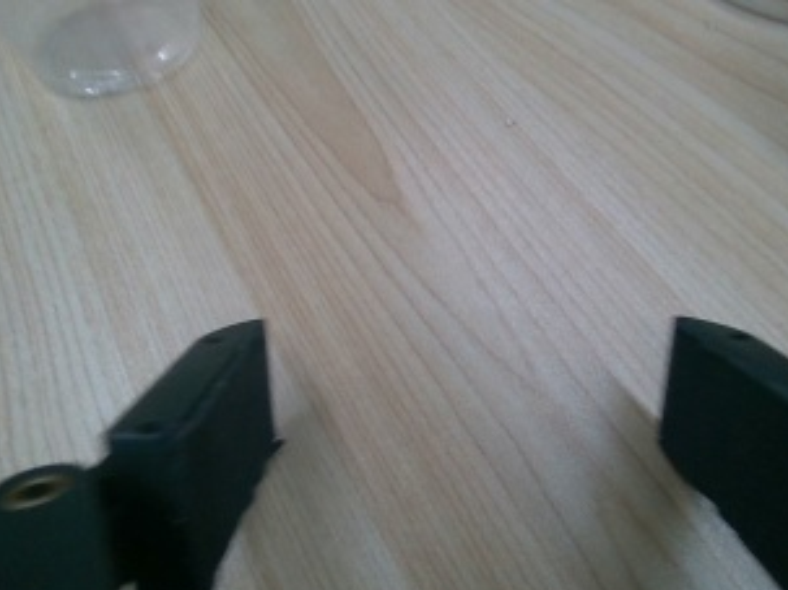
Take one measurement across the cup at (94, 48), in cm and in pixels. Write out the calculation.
Actual size ≈ 5.3 cm
Edge pixels: (16, 48), (193, 48)
Size in the image = 193 - 16 = 177 px
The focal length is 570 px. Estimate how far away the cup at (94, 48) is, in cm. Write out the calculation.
Distance from the camera = focal length × actual size / size in the image = 570 × 5.3 / 177 = 17.1 cm
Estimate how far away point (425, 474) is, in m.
0.101
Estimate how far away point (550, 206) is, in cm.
13.2
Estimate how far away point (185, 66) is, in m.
0.159
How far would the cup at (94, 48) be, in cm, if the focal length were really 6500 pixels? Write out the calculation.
Distance from the camera = focal length × actual size / size in the image = 6500 × 5.3 / 177 = 194.6 cm
